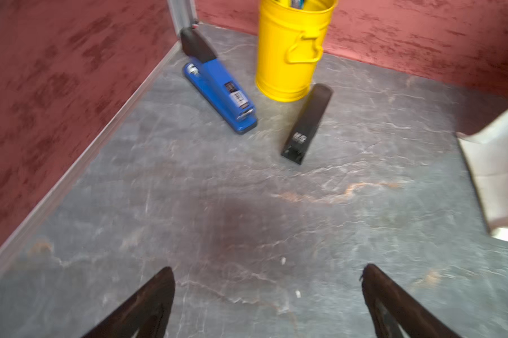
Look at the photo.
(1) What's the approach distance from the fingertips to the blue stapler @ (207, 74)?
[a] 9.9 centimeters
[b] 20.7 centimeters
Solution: b
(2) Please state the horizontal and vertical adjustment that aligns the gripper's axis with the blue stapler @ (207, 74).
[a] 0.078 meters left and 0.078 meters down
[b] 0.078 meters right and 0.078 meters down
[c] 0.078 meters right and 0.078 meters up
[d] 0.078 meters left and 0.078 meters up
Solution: d
